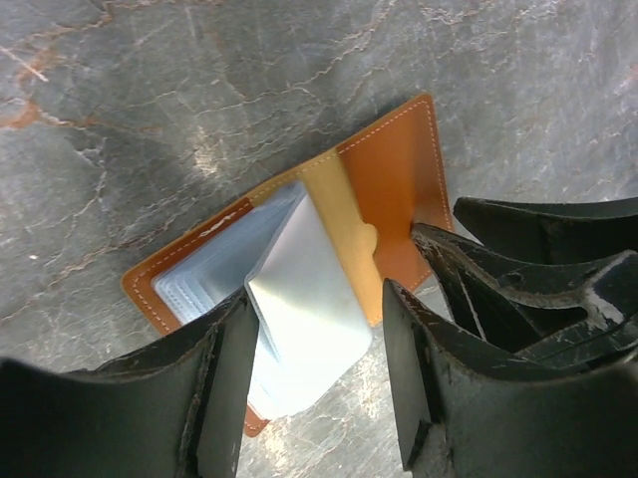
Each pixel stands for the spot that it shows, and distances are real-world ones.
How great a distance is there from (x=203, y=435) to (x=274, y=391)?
0.108m

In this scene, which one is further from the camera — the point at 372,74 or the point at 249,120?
the point at 372,74

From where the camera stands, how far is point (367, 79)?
0.577 ft

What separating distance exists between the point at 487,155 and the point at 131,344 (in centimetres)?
21.4

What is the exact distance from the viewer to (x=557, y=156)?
275 millimetres

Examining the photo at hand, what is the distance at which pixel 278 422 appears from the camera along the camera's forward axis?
0.211m

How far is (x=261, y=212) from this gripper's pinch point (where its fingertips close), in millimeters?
41

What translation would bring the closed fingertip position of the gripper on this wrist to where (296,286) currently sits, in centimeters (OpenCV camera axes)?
(-1.0, -0.1, 1.3)

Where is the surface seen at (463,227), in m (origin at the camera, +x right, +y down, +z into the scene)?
(0.085, -0.008, 0.240)

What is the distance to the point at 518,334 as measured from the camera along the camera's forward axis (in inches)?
6.35

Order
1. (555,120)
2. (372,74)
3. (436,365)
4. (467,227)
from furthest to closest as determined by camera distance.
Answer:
(555,120) > (467,227) > (372,74) > (436,365)

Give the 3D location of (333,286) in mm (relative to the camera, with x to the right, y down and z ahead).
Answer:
(4, 21, 181)

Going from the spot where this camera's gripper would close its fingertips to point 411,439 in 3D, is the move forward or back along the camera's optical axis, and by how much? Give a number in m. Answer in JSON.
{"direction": "back", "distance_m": 0.052}

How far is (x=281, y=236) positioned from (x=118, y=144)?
2.58 inches

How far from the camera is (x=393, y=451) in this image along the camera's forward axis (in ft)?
0.912

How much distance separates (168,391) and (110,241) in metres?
0.099

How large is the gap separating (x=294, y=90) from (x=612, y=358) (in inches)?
5.53

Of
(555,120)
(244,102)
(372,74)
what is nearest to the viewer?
(244,102)

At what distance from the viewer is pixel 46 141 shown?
0.401 feet

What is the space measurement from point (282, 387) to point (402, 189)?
113mm

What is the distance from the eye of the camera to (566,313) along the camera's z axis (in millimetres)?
123

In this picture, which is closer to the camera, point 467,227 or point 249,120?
point 249,120

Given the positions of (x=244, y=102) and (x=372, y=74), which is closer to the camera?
(x=244, y=102)

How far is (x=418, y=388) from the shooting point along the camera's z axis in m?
0.090

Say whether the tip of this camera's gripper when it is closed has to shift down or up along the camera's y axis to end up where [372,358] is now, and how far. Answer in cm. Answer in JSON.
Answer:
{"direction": "down", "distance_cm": 5.1}

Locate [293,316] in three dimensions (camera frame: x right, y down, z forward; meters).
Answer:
(-0.013, 0.032, 0.165)

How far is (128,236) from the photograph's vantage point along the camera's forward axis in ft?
0.470
